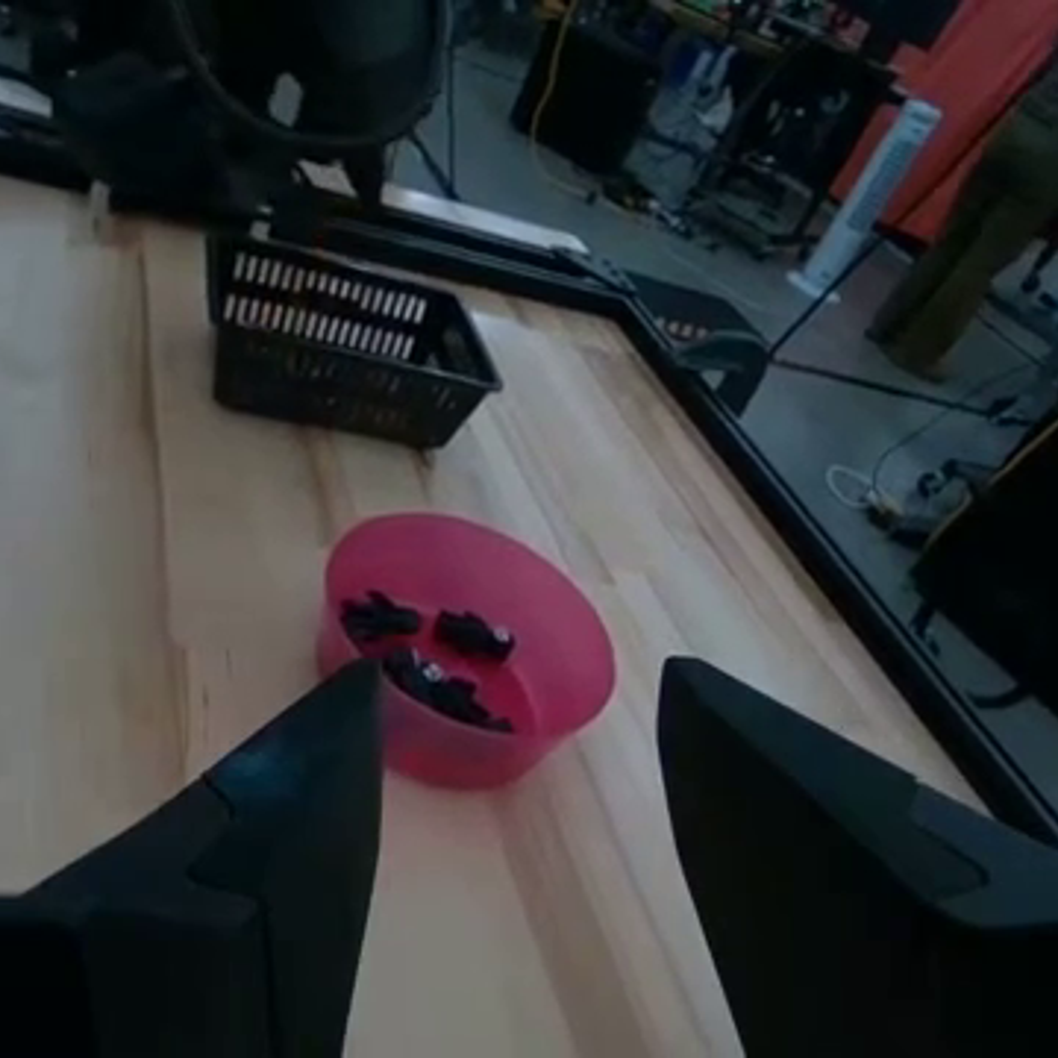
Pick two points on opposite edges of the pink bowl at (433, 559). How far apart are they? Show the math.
Physical size: about 11.8 cm
Edges: (363, 524), (546, 754)
Apparent size = sqrt((546 - 363)^2 + (754 - 524)^2) = 294 px
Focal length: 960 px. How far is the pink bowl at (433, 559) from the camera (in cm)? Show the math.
Depth = focal length * physical size / apparent size = 960 * 11.8 / 294 = 38.5 cm
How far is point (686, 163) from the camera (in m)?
4.747
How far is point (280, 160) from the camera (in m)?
0.388
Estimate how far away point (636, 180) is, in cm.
416.7
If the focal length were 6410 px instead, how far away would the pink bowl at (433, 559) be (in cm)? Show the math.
Depth = focal length * physical size / apparent size = 6410 * 11.8 / 294 = 257.3 cm
